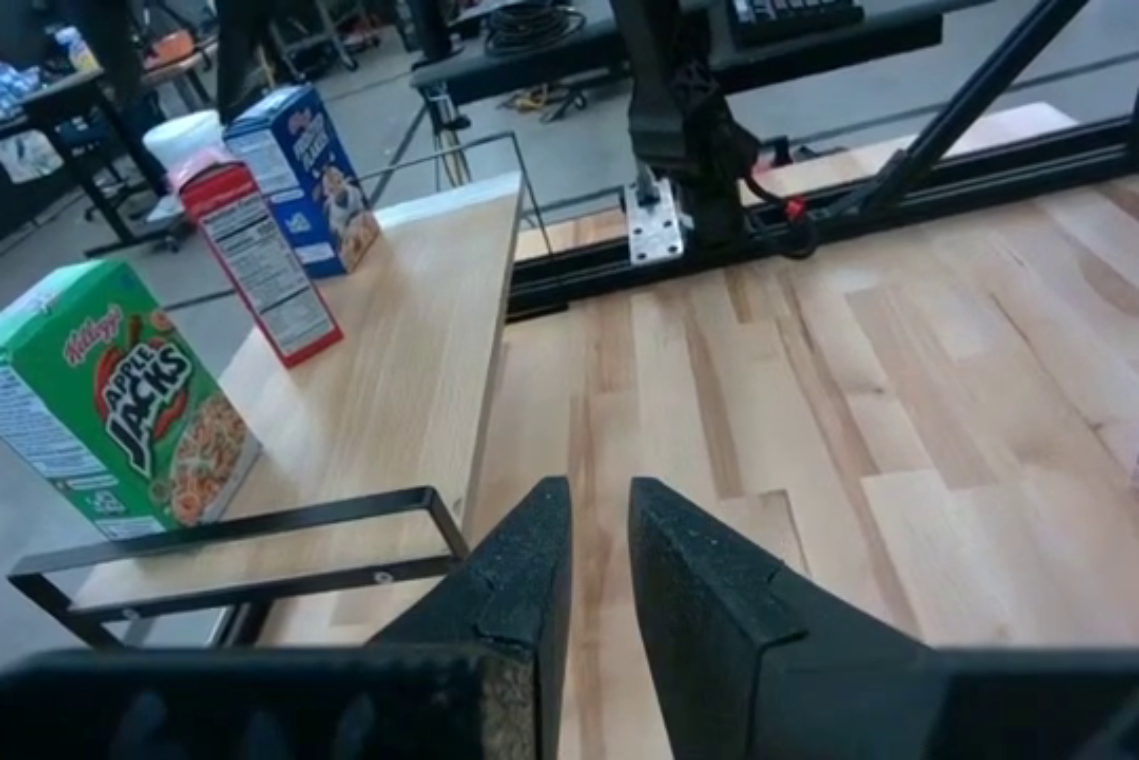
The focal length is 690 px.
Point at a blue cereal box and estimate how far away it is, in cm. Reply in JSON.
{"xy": [281, 138], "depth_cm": 46.0}
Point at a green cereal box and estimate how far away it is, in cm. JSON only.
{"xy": [79, 376], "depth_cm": 27.4}
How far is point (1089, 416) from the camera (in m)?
0.41
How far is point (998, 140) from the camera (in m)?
0.66
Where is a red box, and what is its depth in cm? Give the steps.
Pixel: (209, 180)
Edges: (196, 154), (312, 355)
Span in pixels = √((312 - 196)² + (355 - 154)²) = 232 px
Physical span ≈ 13.3 cm
Depth = focal length × physical span / span in pixels = 690 × 13.3 / 232 = 39.6 cm
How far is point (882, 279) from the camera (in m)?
0.56
